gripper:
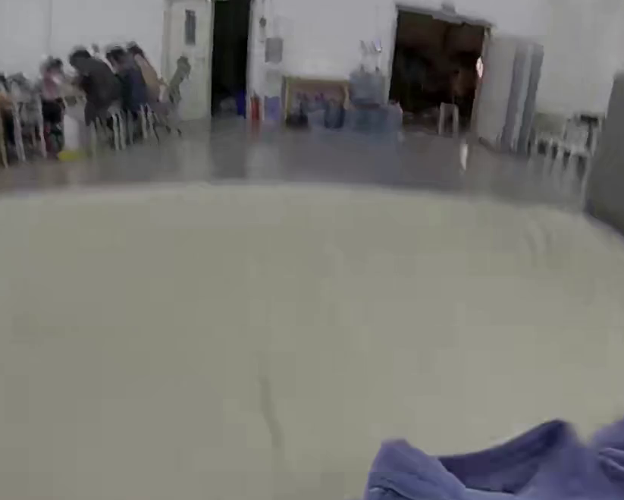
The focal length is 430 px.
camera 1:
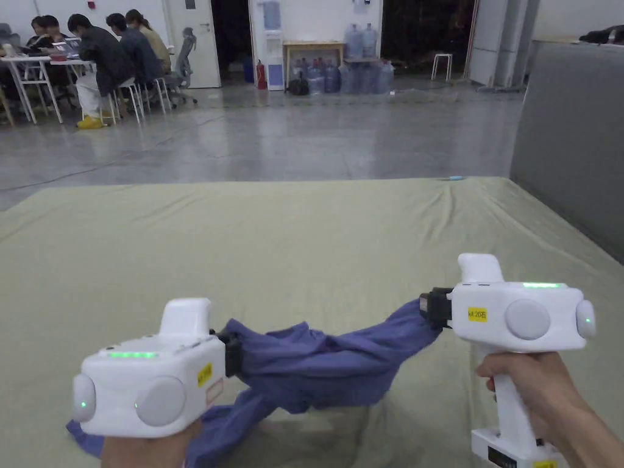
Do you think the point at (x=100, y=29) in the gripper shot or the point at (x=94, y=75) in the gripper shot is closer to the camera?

The point at (x=94, y=75) in the gripper shot

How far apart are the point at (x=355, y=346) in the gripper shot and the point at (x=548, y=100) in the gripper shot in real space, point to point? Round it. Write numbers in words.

Twenty-seven feet

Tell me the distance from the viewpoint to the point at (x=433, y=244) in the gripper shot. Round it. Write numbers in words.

Three feet

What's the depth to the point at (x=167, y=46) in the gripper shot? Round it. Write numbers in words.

Twenty feet

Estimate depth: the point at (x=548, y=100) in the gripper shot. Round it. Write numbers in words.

Twenty-two feet

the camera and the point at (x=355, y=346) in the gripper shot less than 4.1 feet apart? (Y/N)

Y

